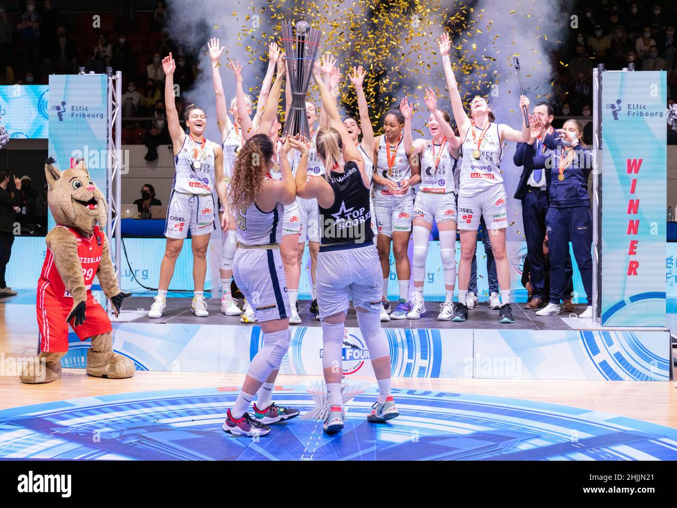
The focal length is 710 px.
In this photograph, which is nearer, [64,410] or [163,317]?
[64,410]

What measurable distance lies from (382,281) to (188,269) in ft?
17.3

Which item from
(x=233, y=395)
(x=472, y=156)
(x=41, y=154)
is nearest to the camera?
(x=233, y=395)

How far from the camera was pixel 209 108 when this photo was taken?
31.3ft

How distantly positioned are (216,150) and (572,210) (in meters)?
3.19

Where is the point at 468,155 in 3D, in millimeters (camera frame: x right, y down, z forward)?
(1094, -824, 5996)

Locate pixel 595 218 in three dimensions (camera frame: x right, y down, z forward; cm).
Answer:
(203, -28, 563)

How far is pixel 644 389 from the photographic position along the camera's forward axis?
206 inches

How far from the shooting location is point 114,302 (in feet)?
18.1

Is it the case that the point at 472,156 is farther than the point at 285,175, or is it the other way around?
the point at 472,156

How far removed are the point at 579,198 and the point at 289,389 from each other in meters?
3.07

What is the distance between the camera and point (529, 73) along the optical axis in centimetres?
898

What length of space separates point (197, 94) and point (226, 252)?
428cm

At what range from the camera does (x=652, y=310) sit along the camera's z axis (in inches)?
217

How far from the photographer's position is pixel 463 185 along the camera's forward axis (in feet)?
19.7

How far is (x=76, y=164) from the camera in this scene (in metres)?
5.90

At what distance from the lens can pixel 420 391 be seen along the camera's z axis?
17.0ft

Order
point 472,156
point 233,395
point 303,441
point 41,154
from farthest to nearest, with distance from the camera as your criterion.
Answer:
1. point 41,154
2. point 472,156
3. point 233,395
4. point 303,441

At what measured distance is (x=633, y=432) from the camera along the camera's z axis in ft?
13.7

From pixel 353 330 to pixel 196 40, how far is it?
22.7ft

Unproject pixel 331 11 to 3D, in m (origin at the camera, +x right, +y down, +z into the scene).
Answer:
(-0.10, -3.22, 9.45)

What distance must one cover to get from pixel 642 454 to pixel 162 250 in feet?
21.5

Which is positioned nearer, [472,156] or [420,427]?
[420,427]
